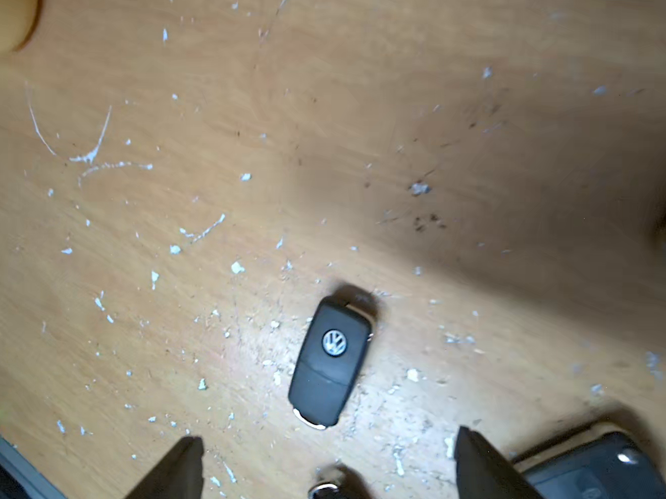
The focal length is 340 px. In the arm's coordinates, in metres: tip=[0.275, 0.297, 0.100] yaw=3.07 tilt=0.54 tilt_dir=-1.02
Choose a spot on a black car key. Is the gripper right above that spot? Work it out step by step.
Black car key: at (340, 330)
Spot straight below the gripper: (381, 354)
Gap right in the image ≈ -0.019 m
Gap up in the image ≈ 0.014 m
Image right, in the arm's axes = (cos(yaw), sin(yaw)) = (cos(3.07), sin(3.07)) = (-0.997, 0.072)
Image up, in the arm's axes = (-sin(yaw), cos(yaw)) = (-0.072, -0.997)
Move = gap right × image right + gap up × image up = -0.019 × (-0.997, 0.072) + 0.014 × (-0.072, -0.997) = (0.018, -0.015) m
New position = tip + move = (0.275, 0.297) + (0.018, -0.015) = (0.293, 0.282) m
Length of the move = √(0.018² + (-0.015)²) = 0.023 m
Lined up (within 0.02 m)? 0.023 ≥ 0.02, so no
